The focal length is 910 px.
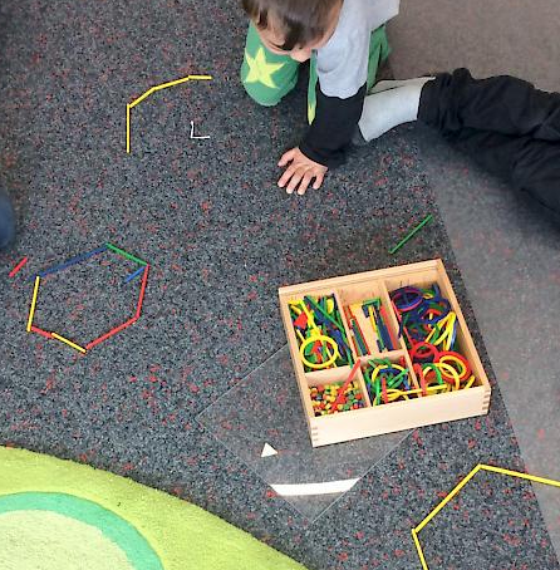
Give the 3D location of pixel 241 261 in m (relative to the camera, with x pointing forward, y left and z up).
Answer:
(1.38, 0.06, 0.04)

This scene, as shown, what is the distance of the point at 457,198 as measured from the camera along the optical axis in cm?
142

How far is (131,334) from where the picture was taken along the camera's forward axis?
1.33 m

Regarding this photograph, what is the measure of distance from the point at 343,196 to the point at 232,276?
22cm

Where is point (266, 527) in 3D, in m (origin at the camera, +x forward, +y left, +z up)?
(1.17, 0.02, -0.31)

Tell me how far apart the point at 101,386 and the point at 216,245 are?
28 centimetres

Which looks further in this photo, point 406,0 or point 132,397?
point 406,0

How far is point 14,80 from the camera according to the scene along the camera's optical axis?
160 centimetres

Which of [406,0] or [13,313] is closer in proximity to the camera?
[13,313]

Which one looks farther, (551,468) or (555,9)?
(555,9)

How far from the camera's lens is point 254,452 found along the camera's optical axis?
123 centimetres

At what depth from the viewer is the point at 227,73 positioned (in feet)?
5.18

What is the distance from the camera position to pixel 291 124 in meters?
1.51

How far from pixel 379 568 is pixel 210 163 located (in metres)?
0.69

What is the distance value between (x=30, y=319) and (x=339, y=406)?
0.48 metres

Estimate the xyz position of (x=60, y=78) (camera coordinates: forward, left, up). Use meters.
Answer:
(1.60, 0.38, 0.36)

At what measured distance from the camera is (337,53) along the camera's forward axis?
1.26 meters

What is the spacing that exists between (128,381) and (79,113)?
52 centimetres

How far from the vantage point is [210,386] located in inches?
50.2

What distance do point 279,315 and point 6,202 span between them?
45 centimetres

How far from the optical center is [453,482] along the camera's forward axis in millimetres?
1183
